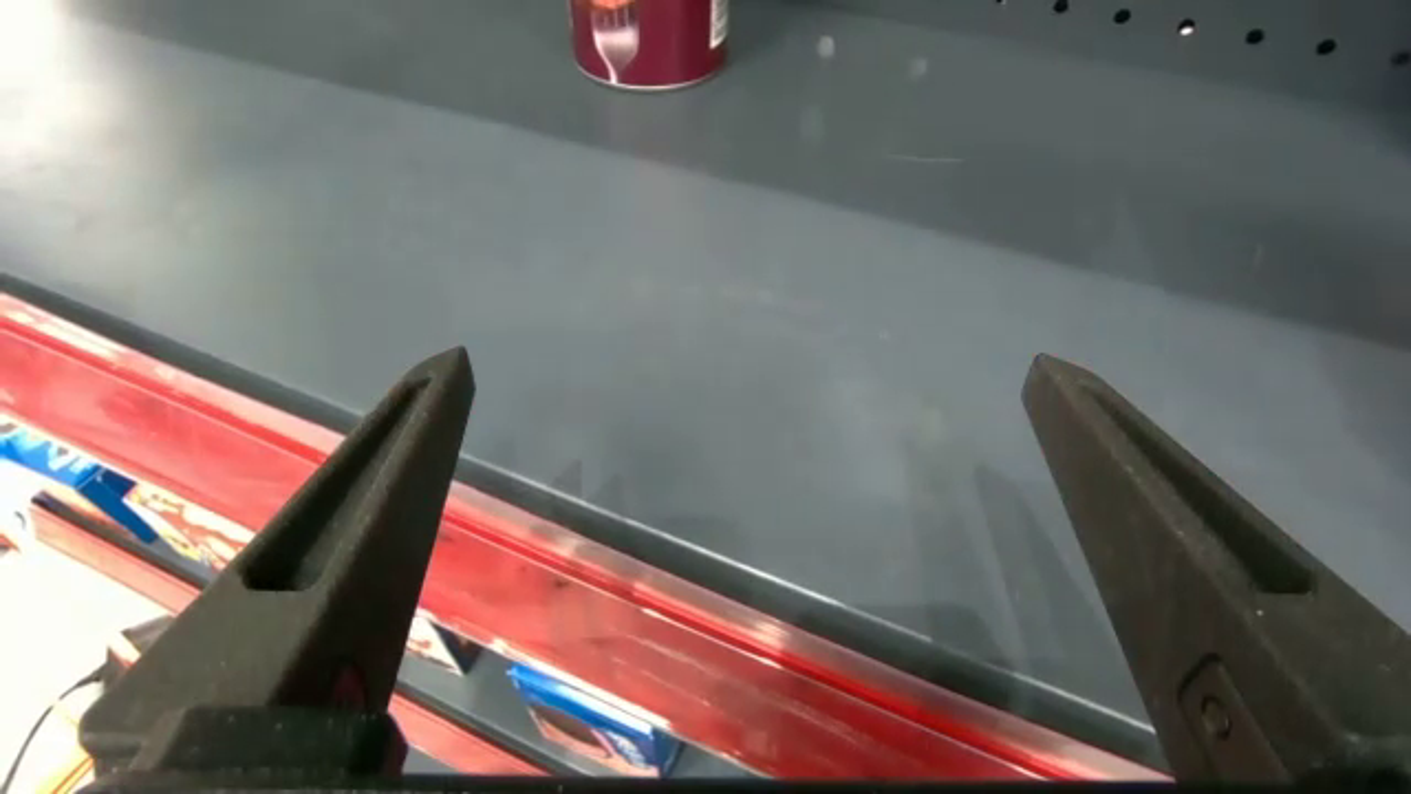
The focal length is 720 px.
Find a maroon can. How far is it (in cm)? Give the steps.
Location: (647, 38)
Opposite edges: (572, 45), (722, 45)
Apparent span = 722 - 572 = 150 px
Real span ≈ 6.0 cm
Depth = focal length * real span / apparent span = 720 * 6.0 / 150 = 28.8 cm
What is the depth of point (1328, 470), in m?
0.174
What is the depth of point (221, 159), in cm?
25.5
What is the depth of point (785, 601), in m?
0.156
